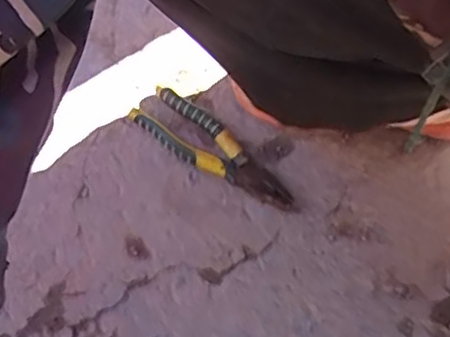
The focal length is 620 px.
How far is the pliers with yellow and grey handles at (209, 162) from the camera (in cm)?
63.9
